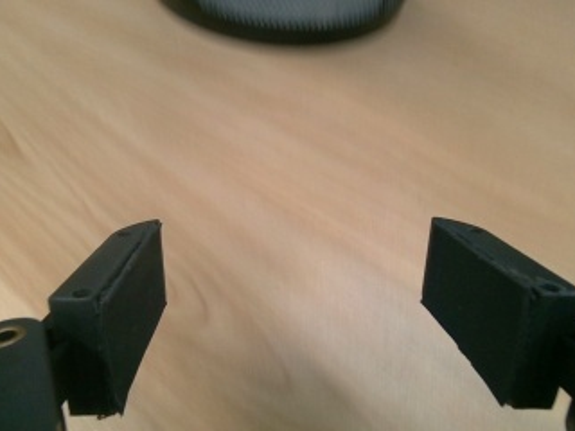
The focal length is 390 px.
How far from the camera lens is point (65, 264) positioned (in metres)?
0.142

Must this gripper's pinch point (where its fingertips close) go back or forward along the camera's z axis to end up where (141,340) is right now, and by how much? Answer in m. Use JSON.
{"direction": "back", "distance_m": 0.033}

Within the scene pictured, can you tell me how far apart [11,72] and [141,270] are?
0.617 feet

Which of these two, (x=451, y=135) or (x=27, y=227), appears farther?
(x=451, y=135)

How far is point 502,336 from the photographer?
0.245 ft

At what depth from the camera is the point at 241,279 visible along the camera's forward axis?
0.148 metres

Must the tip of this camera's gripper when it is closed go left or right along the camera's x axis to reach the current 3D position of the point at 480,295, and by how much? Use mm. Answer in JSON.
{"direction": "right", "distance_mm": 37}

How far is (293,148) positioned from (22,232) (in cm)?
12.2

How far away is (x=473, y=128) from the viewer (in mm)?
215

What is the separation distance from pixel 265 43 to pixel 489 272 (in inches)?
8.03

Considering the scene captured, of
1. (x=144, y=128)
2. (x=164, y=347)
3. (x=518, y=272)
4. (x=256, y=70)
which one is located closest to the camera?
(x=518, y=272)

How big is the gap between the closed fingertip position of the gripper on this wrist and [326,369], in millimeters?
52

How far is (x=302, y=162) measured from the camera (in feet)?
0.609

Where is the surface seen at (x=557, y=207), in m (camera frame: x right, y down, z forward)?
(0.126, -0.004, 0.190)

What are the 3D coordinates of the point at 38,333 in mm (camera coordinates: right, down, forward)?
(-40, 19, 59)

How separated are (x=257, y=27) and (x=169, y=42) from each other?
2.11 inches

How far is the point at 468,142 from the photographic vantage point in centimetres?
20.8

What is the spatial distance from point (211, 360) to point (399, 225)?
0.096m

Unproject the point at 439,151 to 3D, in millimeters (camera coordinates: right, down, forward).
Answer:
(76, -32, 201)

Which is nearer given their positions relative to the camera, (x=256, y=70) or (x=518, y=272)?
(x=518, y=272)

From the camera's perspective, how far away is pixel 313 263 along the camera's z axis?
156mm

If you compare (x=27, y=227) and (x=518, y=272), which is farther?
(x=27, y=227)

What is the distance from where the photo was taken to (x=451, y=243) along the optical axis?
0.293 ft

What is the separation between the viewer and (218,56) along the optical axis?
226 mm

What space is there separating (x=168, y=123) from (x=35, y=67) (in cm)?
8.7

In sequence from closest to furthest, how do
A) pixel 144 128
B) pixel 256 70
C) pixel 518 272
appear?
pixel 518 272, pixel 144 128, pixel 256 70

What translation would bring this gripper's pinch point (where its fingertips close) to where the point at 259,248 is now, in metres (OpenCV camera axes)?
(-0.013, 0.007, 0.044)
